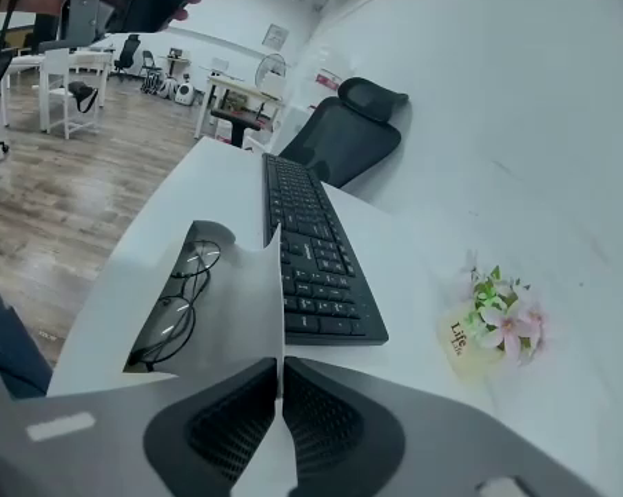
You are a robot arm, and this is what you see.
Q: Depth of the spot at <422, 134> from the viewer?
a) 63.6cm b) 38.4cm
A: a)
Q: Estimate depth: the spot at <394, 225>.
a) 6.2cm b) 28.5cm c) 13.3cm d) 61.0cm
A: d)
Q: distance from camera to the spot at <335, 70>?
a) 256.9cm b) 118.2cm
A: b)
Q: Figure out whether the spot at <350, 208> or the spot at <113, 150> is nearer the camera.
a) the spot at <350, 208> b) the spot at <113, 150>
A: a)
